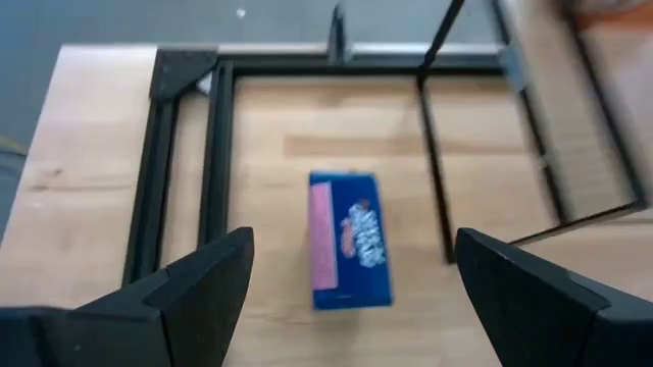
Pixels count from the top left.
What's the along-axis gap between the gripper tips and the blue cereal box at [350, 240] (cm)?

5.5

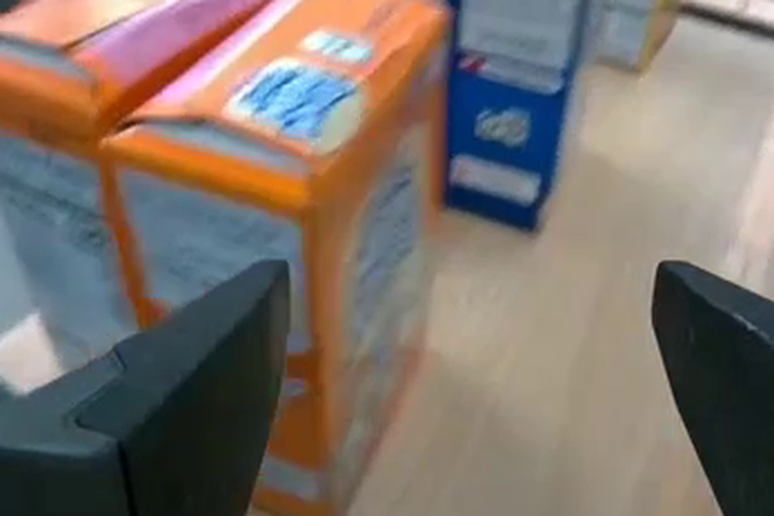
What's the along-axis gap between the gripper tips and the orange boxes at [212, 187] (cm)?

2.1

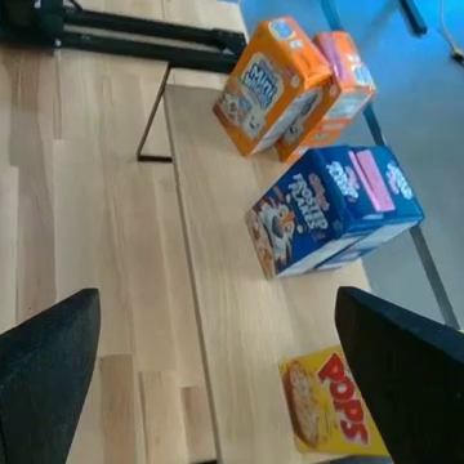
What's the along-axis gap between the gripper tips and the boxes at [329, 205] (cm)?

20.8

